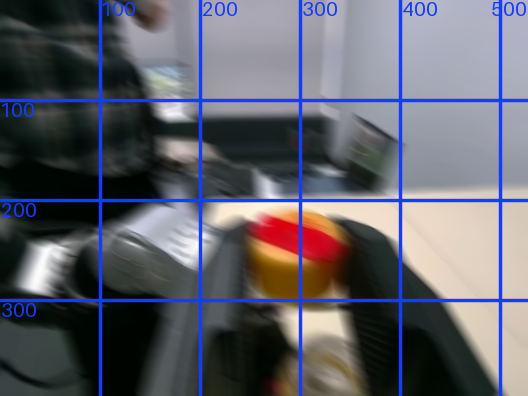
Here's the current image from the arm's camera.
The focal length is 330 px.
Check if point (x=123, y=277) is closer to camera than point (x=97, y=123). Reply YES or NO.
YES
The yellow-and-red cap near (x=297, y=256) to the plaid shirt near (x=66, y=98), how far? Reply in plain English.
About 639 millimeters apart.
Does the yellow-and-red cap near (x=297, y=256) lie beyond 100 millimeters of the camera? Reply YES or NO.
NO
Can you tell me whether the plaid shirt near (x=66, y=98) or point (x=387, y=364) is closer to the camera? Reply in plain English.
Point (x=387, y=364) is closest.
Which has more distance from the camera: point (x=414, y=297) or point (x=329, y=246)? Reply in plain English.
That would be point (x=329, y=246).
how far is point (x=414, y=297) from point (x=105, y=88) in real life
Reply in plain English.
That's roughly 697 millimeters.
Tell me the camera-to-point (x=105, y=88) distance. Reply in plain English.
The camera is 633 millimeters from point (x=105, y=88).
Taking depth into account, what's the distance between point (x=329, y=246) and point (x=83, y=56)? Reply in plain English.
I get 649 millimeters.
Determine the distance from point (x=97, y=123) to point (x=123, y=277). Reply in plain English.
Close to 500 millimeters.
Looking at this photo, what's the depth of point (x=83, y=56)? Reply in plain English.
The camera is 578 millimeters from point (x=83, y=56).
